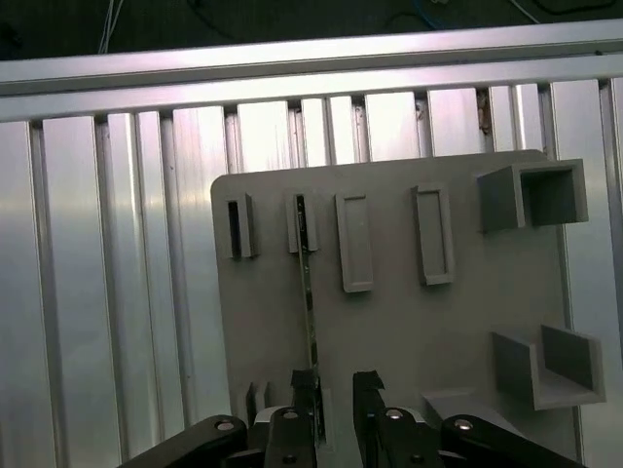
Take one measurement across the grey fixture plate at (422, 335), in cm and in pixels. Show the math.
Real size ≈ 20.5 cm
Edges: (223, 330), (563, 302)
Apparent size = √((563 − 223)² + (330 − 302)²) = 341 px
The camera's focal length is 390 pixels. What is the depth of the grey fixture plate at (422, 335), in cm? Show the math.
Distance = focal length × real size / apparent size = 390 × 20.5 / 341 = 23.4 cm
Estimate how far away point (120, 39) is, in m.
1.050
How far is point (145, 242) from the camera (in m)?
0.234
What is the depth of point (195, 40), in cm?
105.0
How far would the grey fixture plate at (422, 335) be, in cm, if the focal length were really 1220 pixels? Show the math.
Distance = focal length × real size / apparent size = 1220 × 20.5 / 341 = 73.3 cm
